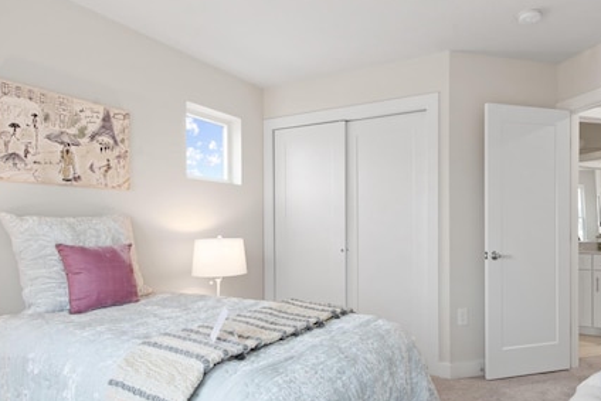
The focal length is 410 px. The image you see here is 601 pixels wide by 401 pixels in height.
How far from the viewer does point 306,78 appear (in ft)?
12.4

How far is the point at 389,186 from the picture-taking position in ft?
11.1

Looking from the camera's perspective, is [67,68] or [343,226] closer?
[67,68]

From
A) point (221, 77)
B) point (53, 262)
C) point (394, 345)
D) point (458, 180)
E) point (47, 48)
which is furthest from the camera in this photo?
point (221, 77)

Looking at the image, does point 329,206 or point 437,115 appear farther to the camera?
point 329,206

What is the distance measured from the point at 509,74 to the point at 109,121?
9.55ft

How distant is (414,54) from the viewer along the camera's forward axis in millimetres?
3165

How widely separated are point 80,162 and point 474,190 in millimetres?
2677

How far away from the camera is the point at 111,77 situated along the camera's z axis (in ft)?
9.27

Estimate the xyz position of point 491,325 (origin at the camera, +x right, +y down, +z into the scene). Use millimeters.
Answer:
(1435, 936, 2877)

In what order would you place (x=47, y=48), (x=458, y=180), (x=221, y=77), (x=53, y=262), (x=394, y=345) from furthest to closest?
(x=221, y=77) → (x=458, y=180) → (x=47, y=48) → (x=53, y=262) → (x=394, y=345)

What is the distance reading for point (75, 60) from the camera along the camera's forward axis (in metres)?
2.65

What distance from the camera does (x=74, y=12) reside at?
266 cm

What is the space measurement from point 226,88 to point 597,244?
13.3 feet

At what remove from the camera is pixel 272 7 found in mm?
2612

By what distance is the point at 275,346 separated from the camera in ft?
4.85

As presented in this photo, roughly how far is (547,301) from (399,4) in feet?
7.92

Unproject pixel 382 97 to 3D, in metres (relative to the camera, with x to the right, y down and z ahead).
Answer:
(0.69, -0.85, 3.39)

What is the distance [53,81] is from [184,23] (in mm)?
860

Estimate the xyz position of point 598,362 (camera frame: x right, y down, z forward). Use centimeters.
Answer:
(251, 136, 310)

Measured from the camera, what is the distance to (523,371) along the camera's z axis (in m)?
2.89

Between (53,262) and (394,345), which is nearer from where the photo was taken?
(394,345)

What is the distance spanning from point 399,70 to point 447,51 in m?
0.40
